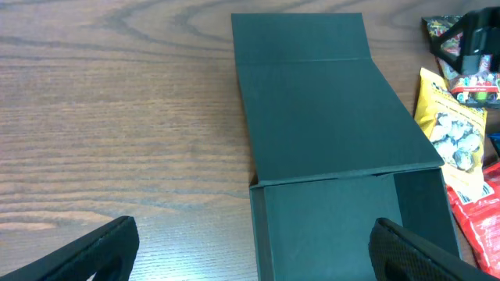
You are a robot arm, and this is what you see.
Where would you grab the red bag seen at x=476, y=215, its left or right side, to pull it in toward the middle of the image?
left
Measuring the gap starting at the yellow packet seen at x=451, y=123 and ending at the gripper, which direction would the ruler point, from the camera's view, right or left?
left
